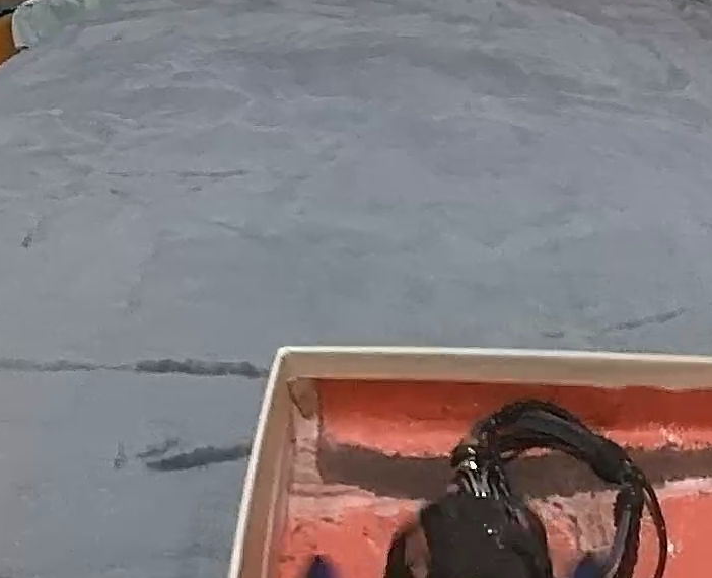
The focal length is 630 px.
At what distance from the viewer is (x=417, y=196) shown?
34.2 cm

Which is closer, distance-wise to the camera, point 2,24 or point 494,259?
point 494,259

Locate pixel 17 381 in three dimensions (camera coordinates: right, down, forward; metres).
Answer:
(-0.143, 0.032, 0.233)

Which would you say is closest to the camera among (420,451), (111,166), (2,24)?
(420,451)

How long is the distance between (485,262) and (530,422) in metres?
0.12

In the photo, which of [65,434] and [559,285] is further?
[559,285]

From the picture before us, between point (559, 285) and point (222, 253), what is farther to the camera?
point (222, 253)

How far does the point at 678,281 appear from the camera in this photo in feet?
0.92

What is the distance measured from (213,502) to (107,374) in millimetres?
80

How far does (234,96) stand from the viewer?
48.1 centimetres

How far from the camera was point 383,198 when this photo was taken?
34.0cm

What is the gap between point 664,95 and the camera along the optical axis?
20.29 inches

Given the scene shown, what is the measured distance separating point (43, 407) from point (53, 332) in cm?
4.7

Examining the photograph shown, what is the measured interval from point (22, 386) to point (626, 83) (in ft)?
1.77

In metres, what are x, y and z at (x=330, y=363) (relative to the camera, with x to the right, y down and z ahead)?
(-0.008, 0.023, 0.193)

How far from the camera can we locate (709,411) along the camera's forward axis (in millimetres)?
195

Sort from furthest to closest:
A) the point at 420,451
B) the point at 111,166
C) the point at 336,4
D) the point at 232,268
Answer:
1. the point at 336,4
2. the point at 111,166
3. the point at 232,268
4. the point at 420,451

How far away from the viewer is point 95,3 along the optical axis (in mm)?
1411

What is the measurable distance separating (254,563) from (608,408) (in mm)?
128

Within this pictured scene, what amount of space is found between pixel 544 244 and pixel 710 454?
0.14 m

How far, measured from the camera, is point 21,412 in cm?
21.9

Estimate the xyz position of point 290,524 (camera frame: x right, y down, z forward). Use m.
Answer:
(-0.021, 0.069, 0.175)

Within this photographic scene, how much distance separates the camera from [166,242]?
0.31 m
